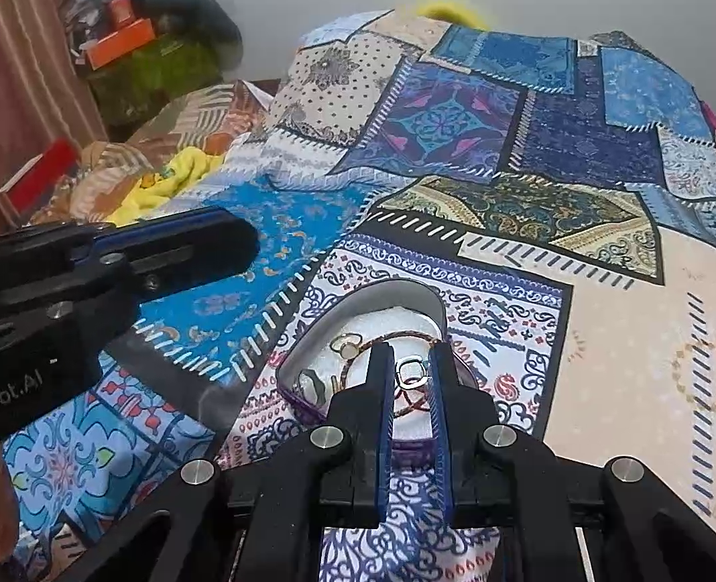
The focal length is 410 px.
i need the depth for point (409, 245) Answer: 11.6 in
Which lies at a shorter distance from the camera: point (541, 15) or the purple jewelry box at pixel (302, 401)? Answer: the purple jewelry box at pixel (302, 401)
I need to know: is the patchwork bedspread at pixel (651, 346) over 18 in from the camera? Answer: no
How far away does point (483, 80) sit from the point where this was shot? Answer: 21.2 in
Compare point (694, 139) with point (683, 35): which one is closer to the camera? Answer: point (694, 139)
27 in — is point (320, 15) closer than that to the camera? Answer: no
What's the 3D distance the patchwork bedspread at pixel (651, 346) to the purple jewelry box at pixel (302, 401)? Answer: 8.4 in
How far off is point (263, 29) from whoever took this picture? Answer: 56.3 in
